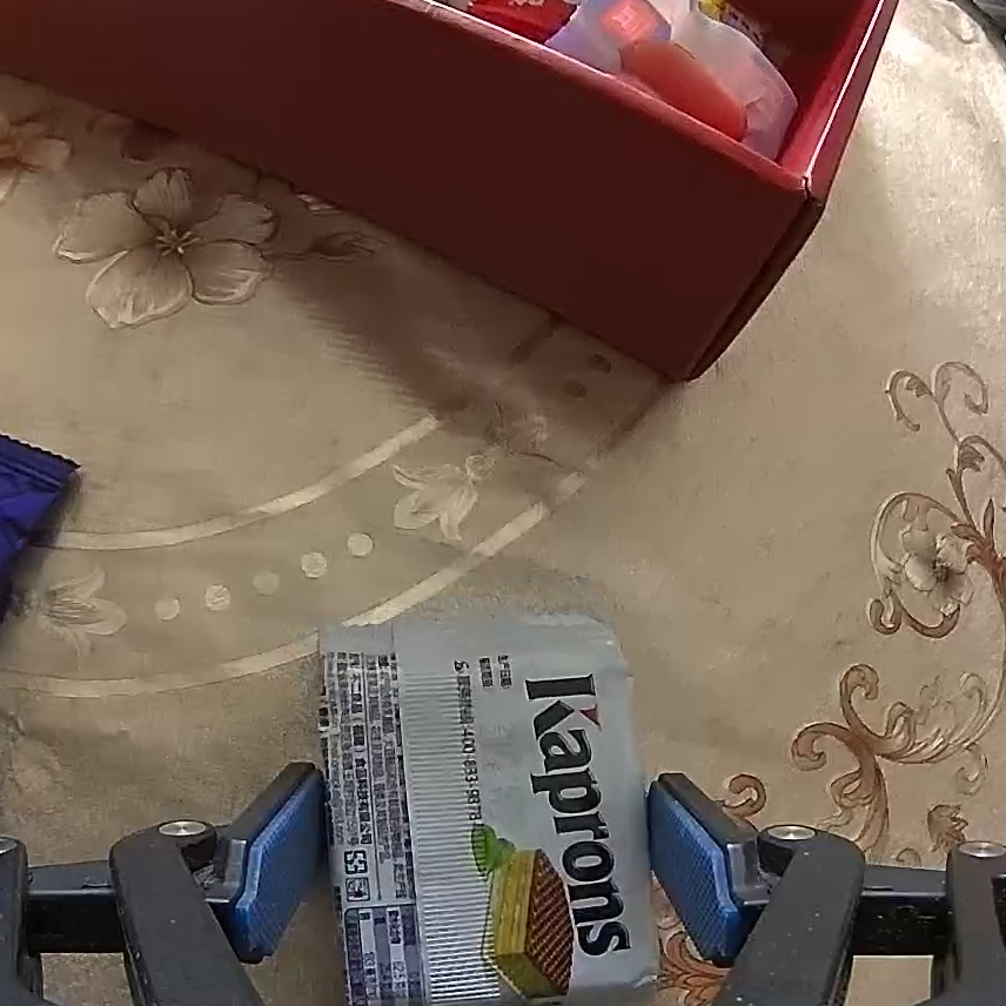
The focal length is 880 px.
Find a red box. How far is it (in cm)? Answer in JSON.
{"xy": [563, 185], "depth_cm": 15.8}
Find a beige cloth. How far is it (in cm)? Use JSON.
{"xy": [890, 567], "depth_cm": 19.1}
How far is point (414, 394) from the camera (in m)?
0.184
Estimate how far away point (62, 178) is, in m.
0.188
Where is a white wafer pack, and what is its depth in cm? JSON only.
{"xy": [484, 784], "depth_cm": 13.0}
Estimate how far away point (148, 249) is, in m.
0.184
